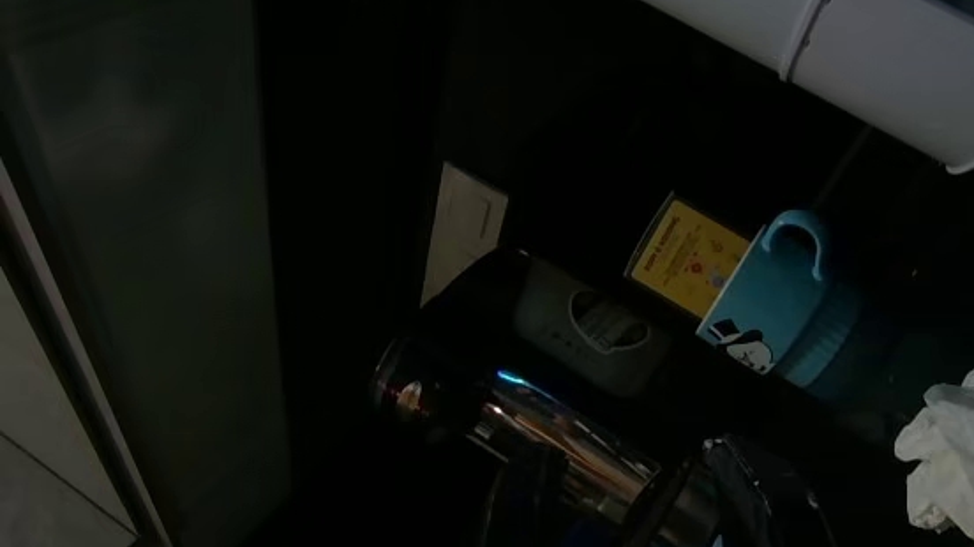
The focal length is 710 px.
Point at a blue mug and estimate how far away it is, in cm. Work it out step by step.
Pixel: (782, 316)
Endpoints: (750, 367), (829, 245)
Span in pixels = sqrt((829 - 750)^2 + (367 - 245)^2) = 145 px
Real span: about 9.7 cm
Distance from the camera = focal length * real span / span in pixels = 710 * 9.7 / 145 = 47.5 cm
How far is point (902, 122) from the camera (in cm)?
34.8
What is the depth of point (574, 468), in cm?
60.0
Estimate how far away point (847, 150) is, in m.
0.57
